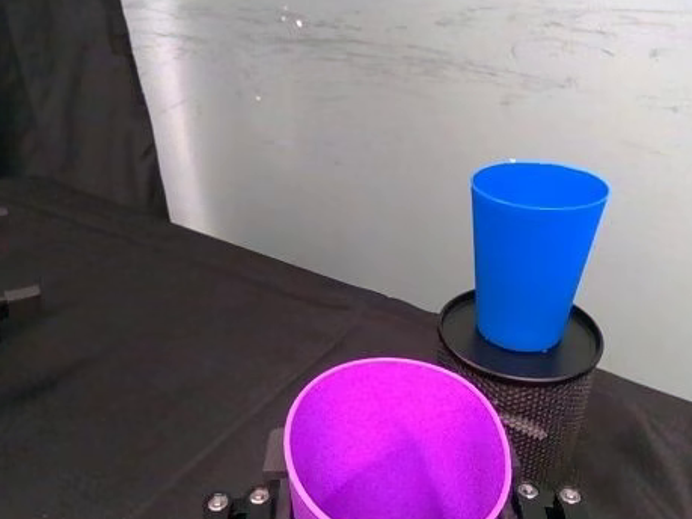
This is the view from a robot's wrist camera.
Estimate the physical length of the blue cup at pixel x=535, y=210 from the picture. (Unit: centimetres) 9.5 centimetres
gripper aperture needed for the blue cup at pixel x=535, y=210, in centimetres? 5.1 centimetres
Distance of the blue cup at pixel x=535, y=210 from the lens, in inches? 10.0 inches
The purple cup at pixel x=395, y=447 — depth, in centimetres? 16.7 centimetres
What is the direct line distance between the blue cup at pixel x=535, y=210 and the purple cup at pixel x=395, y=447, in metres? 0.131 metres
